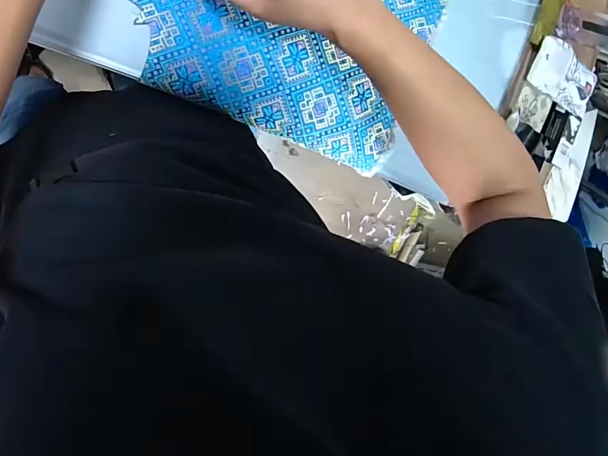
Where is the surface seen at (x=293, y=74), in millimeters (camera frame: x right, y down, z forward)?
(-7, -165, 459)

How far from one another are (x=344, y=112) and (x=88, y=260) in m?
0.362

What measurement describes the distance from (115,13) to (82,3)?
0.034 metres

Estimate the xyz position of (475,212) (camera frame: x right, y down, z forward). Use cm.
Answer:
(16.4, -0.8, 39.5)

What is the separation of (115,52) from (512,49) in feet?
2.043

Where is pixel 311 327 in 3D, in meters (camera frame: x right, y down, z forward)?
(0.006, 0.049, 0.215)

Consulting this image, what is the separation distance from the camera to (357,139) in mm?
536

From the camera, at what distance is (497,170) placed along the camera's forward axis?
1.222 ft

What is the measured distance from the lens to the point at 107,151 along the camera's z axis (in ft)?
1.105

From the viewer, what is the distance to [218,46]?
1.336 ft

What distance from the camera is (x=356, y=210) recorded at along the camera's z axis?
1.860 meters

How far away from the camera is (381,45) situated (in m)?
0.337

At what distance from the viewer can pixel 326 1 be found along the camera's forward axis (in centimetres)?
31.7

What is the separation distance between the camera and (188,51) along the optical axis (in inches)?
15.59

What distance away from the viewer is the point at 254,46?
16.74 inches
